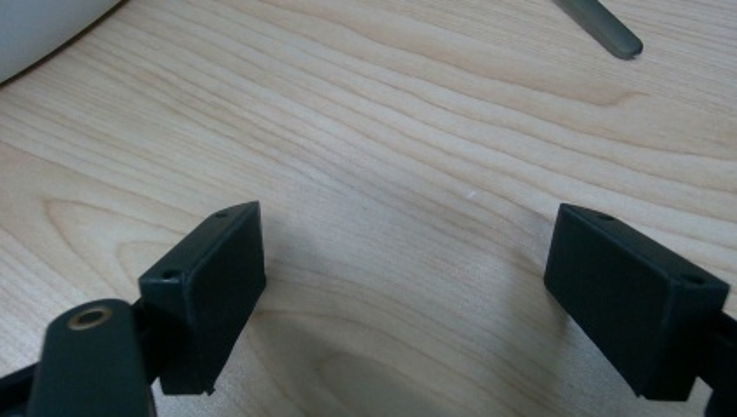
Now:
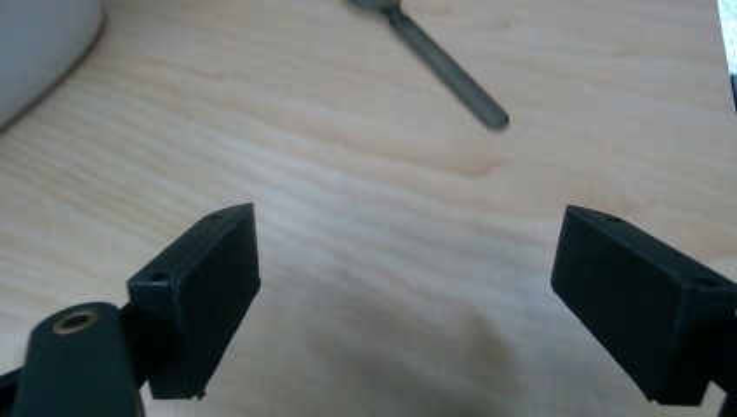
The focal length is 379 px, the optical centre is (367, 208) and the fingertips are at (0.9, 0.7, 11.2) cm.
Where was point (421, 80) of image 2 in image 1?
[539, 4]
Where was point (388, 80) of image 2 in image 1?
[499, 2]
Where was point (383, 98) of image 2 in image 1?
[494, 20]
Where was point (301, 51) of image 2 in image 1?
out of view
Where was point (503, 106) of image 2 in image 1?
[636, 35]
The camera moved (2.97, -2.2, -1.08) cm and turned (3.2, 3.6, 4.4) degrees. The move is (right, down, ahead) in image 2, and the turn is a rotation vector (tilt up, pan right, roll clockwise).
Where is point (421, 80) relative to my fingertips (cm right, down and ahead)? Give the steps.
In image 1: (539, 4)
Lens distortion: small
With the camera's turn undone = (539, 4) rotated by (-3.2, -3.6, -4.4) degrees = (492, 24)
Disparity in x = 492 - 421 = 71 px
Pixels from centre = 492 - 367 = 125 px
Depth = (focal length * move right - pixels from centre * move ahead) / disparity = (379 * 2.97 - 125 * (-1.08)) / 71 = (1125.63 - (-135)) / 71 = 1260.63 / 71 = 17.8 cm
Right of the camera = (x - centre x) * depth / focal length = (421 - 367) * 17.8 / 379 = 2.5 cm
Down from the camera = (y - centre y) * depth / focal length = (80 - 208) * 17.8 / 379 = -6.0 cm
Offset = (right, down, depth) - fingertips = (2.5, -6.0, 17.8) - (0.9, 0.7, 11.2) = (1.6, -6.7, 6.6) cm
Is that point where the fingertips would close? no
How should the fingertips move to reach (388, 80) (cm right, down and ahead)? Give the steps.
In image 1: (499, 2)
Lens distortion: small
With the camera's turn undone = (499, 2) rotated by (-3.2, -3.6, -4.4) degrees = (455, 24)
Disparity in x = 455 - 388 = 67 px
Pixels from centre = 455 - 367 = 88 px
Depth = (focal length * move right - pixels from centre * move ahead) / disparity = (379 * 2.97 - 88 * (-1.08)) / 67 = (1125.63 - (-95.04)) / 67 = 1220.67 / 67 = 18.2 cm
Right of the camera = (x - centre x) * depth / focal length = (388 - 367) * 18.2 / 379 = 1.0 cm
Down from the camera = (y - centre y) * depth / focal length = (80 - 208) * 18.2 / 379 = -6.1 cm
Offset = (right, down, depth) - fingertips = (1.0, -6.1, 18.2) - (0.9, 0.7, 11.2) = (0.1, -6.8, 7.0) cm
Is that point where the fingertips would close? no
